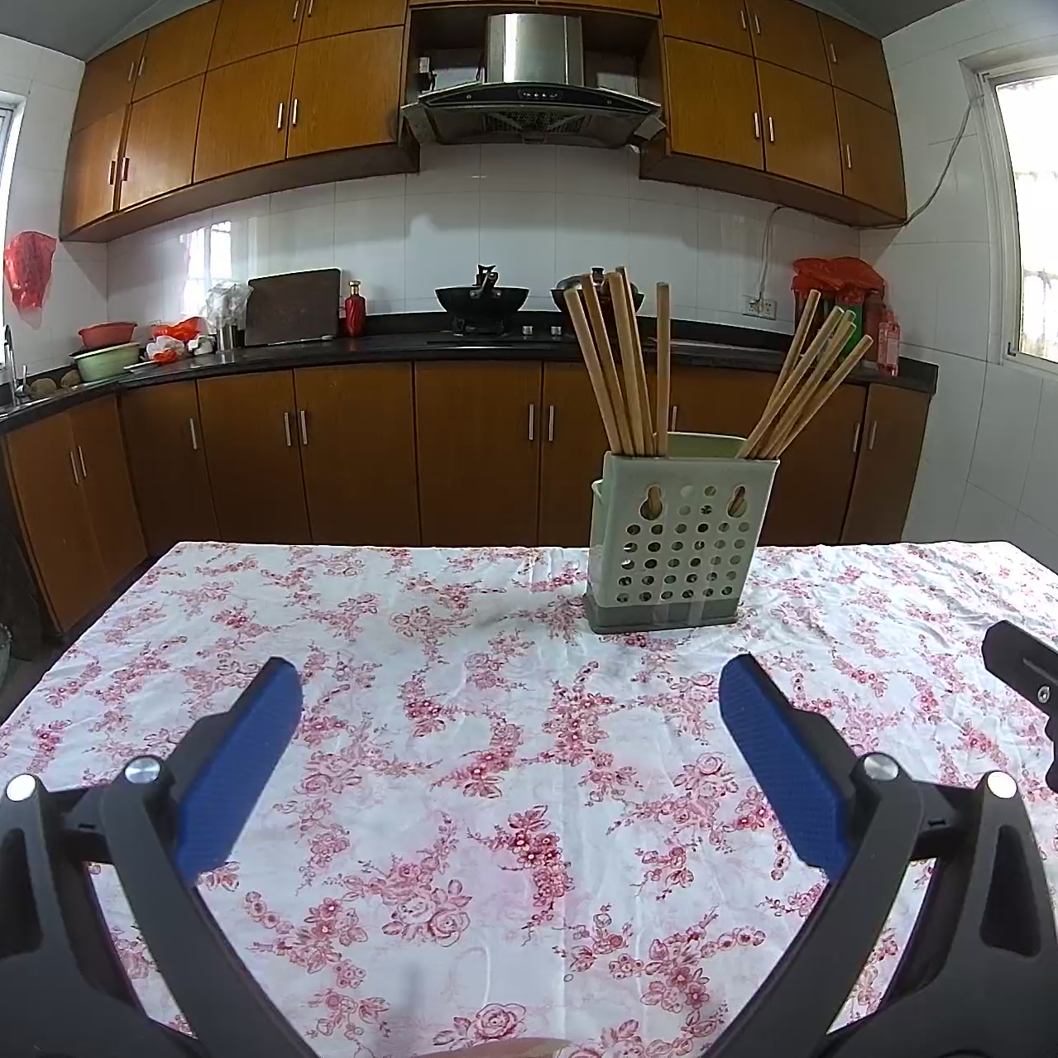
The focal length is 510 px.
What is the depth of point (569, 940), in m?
0.158
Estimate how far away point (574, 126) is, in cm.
137.0
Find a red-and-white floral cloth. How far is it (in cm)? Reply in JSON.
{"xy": [513, 824], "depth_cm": 21.8}
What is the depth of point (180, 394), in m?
1.364
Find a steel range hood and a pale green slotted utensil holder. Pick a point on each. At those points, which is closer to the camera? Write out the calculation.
Steel range hood: pixel (531, 96), depth ≈ 115.2 cm
Pale green slotted utensil holder: pixel (678, 567), depth ≈ 35.5 cm
Depths: 35.5 < 115.2
Closer: pale green slotted utensil holder
